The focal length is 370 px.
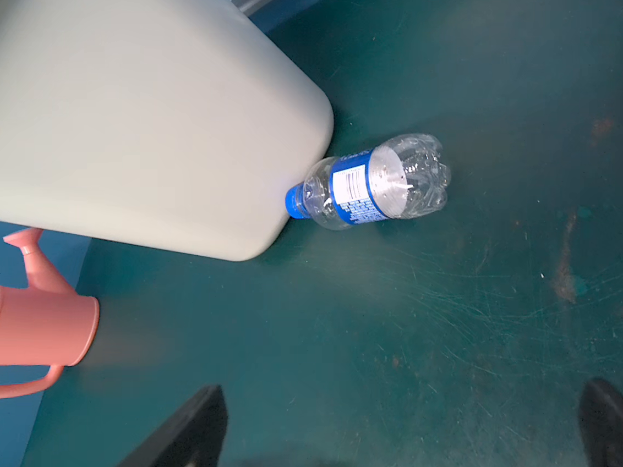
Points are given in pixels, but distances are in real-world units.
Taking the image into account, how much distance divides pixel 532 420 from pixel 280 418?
0.22m

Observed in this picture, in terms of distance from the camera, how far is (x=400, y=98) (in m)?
0.35

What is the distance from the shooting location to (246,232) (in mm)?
377

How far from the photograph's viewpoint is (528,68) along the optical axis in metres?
0.26

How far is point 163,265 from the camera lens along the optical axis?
0.58 meters

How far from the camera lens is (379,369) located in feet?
0.97

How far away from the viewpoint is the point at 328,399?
325 mm

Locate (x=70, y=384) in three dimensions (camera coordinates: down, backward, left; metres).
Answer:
(0.204, -0.667, 0.344)

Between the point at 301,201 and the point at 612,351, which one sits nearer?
the point at 612,351

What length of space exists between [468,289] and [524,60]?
18.3cm

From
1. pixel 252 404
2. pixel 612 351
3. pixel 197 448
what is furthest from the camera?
pixel 252 404

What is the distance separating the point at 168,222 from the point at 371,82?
23.5 cm

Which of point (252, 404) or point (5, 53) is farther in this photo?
point (252, 404)

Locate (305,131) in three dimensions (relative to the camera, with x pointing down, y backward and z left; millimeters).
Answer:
(-94, -360, 3)

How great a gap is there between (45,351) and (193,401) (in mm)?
634

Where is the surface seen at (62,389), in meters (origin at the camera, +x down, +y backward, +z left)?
(0.214, -0.681, 0.362)

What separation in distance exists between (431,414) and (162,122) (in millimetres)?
271

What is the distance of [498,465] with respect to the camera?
223 mm

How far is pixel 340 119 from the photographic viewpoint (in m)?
0.40

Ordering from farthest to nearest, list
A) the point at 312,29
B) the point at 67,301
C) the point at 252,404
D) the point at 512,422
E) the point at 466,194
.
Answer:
the point at 67,301 → the point at 312,29 → the point at 252,404 → the point at 466,194 → the point at 512,422

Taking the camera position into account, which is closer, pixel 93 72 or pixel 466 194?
pixel 93 72

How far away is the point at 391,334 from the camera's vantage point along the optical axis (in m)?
0.30

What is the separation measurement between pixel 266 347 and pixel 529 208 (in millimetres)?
274
